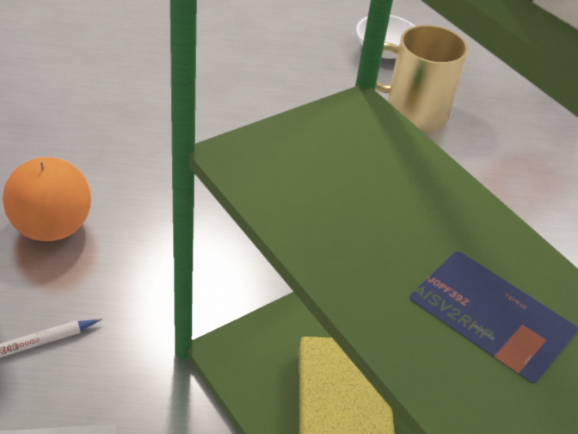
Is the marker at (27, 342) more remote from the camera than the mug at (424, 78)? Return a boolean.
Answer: False
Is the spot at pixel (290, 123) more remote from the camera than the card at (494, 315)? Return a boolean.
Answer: True
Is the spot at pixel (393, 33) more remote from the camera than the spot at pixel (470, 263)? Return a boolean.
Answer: True
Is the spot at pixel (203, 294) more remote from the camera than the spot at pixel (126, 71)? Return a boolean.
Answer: False
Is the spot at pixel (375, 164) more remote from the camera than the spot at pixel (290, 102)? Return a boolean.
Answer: False
